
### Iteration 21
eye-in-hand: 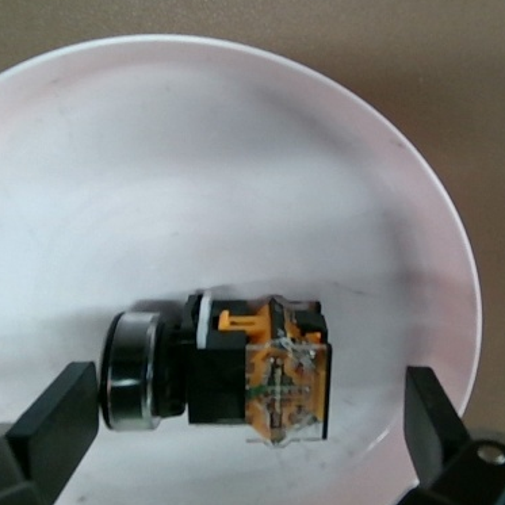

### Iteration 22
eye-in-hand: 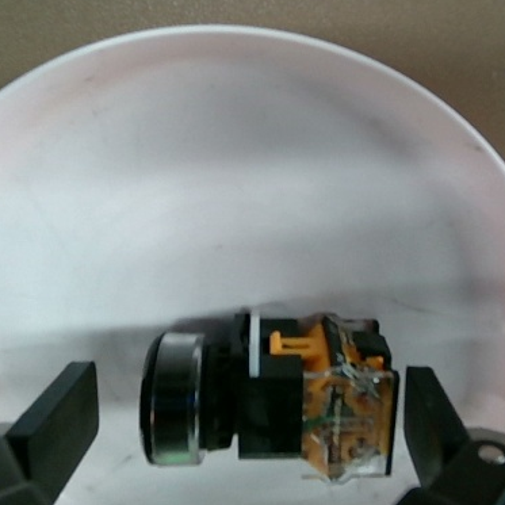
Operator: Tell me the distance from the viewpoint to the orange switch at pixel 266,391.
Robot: Roughly 0.133 m
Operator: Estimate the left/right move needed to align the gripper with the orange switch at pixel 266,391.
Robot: Right by 0.004 m
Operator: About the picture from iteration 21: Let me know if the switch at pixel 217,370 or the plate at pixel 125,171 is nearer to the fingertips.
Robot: The switch
